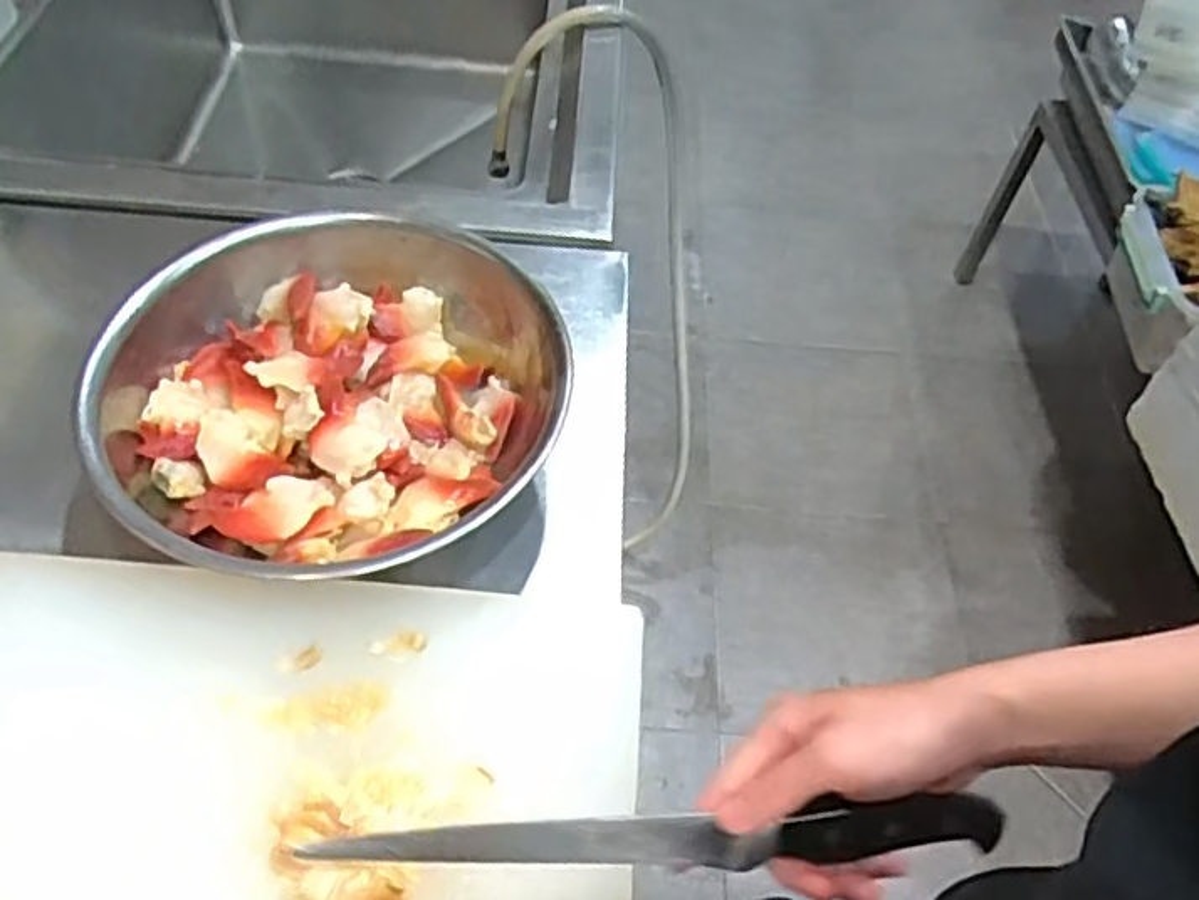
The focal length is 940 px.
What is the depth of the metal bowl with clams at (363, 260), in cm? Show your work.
Endpoints: (75, 394), (570, 394)
Real size ≈ 31.7 cm
Apparent size = 570 - 75 = 495 px
Depth = focal length × real size / apparent size = 940 × 31.7 / 495 = 60.2 cm
